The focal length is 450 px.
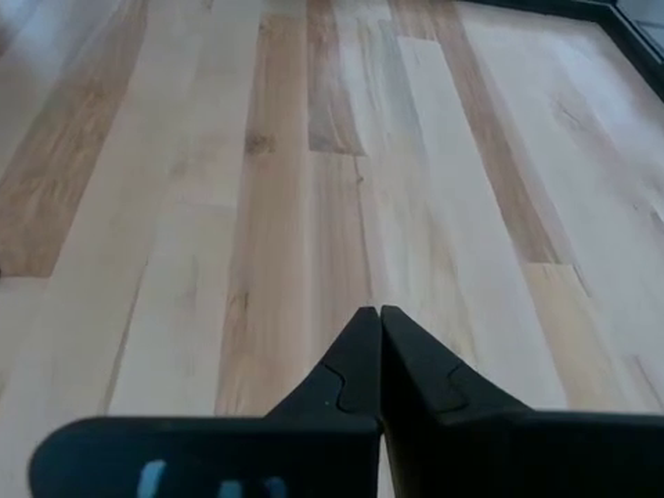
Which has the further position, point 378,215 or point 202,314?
point 378,215

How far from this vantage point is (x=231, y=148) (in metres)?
0.305

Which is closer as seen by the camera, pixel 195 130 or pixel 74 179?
pixel 74 179

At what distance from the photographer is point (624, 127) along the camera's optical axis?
41.1 centimetres

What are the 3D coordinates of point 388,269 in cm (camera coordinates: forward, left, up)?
(26.4, -3.3, -1.2)

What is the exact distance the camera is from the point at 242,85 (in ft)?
1.157

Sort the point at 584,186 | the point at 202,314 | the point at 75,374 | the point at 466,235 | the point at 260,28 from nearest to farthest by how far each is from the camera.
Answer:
1. the point at 75,374
2. the point at 202,314
3. the point at 466,235
4. the point at 584,186
5. the point at 260,28

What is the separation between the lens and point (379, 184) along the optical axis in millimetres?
307

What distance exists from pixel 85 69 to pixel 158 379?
0.845 feet

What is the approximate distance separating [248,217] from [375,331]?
7.61 inches

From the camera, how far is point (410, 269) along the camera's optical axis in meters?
0.266

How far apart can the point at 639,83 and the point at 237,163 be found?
0.441m

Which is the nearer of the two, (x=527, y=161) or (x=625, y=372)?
(x=625, y=372)

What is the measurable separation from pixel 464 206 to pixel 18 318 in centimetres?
26.7

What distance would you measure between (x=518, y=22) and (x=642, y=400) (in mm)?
445

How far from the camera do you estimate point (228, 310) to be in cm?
22.9

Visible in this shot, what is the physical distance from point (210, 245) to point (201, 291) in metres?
0.031

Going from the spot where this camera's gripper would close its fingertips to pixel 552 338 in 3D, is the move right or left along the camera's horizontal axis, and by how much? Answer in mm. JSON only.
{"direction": "right", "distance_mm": 116}

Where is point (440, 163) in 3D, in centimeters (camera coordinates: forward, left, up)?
(33.2, -8.0, 6.3)

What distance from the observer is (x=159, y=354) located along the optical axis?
0.684ft

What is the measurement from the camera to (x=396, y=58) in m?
0.419

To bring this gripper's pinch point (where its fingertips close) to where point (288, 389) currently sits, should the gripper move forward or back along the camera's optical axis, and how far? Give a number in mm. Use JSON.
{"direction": "forward", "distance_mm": 100}

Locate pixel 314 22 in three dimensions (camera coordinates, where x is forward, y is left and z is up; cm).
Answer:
(43.7, 1.7, 22.1)

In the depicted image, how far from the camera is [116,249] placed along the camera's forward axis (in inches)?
9.43

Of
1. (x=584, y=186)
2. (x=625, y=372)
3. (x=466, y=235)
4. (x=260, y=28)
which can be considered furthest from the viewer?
(x=260, y=28)

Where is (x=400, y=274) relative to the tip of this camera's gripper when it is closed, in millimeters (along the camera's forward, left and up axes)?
(154, -31, 5)

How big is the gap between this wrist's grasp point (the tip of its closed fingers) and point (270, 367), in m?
0.118
